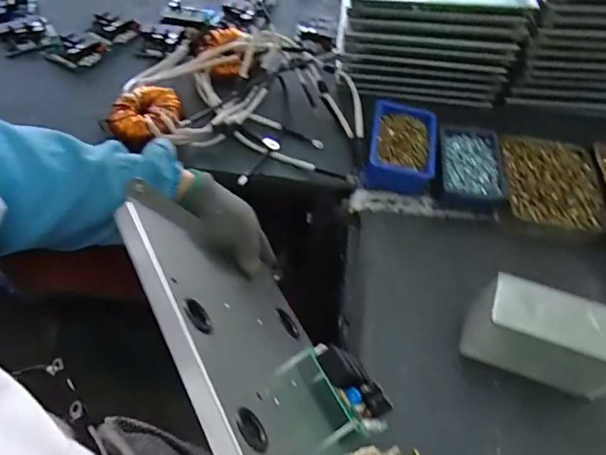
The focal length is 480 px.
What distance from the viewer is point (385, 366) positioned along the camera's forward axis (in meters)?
0.59

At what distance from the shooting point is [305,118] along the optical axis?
2.812 feet

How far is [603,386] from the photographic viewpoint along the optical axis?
1.806ft

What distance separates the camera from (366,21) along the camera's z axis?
2.544ft

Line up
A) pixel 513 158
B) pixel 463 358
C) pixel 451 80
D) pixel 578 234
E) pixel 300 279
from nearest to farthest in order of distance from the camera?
pixel 463 358
pixel 578 234
pixel 513 158
pixel 451 80
pixel 300 279

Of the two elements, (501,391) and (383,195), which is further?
(383,195)

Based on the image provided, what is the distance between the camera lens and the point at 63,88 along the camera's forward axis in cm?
91.6

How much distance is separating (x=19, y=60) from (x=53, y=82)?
7.5 cm

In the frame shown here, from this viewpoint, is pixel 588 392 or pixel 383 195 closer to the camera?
pixel 588 392

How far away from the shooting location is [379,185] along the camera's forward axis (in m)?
0.74

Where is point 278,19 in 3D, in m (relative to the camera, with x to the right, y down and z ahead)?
(-0.056, -0.465, 1.071)

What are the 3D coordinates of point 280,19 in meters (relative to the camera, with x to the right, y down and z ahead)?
(-0.052, -0.466, 1.074)

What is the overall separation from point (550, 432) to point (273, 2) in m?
0.96

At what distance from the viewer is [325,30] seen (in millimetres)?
969

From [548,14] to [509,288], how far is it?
1.593ft

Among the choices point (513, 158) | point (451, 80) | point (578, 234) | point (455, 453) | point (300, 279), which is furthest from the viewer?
point (300, 279)

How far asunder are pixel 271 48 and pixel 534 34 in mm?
444

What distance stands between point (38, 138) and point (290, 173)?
16.68 inches

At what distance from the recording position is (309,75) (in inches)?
34.13

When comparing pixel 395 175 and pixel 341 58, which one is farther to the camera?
pixel 341 58

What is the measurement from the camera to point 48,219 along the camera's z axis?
0.39 metres

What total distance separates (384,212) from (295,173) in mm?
154

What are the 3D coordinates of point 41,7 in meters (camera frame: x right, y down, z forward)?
(-0.556, -0.466, 1.016)
